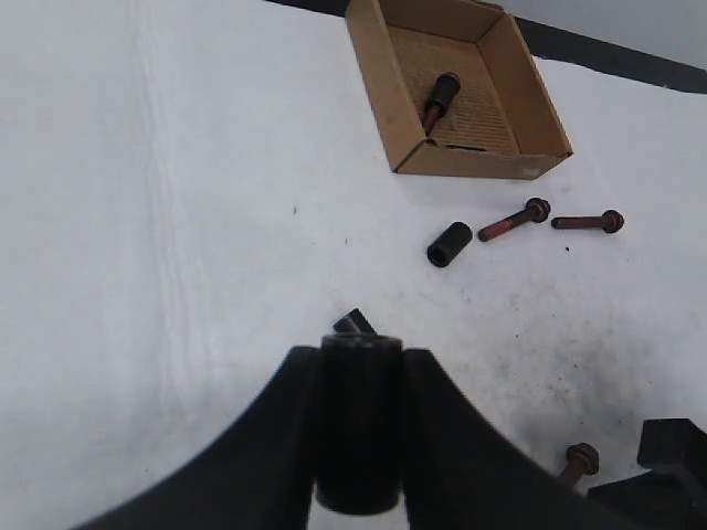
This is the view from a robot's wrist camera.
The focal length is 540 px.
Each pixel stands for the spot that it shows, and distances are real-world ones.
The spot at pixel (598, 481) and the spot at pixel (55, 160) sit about 14.6 inches from each other.
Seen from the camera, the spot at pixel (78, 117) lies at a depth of 11.7 inches.
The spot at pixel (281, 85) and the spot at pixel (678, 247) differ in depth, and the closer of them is the spot at pixel (281, 85).
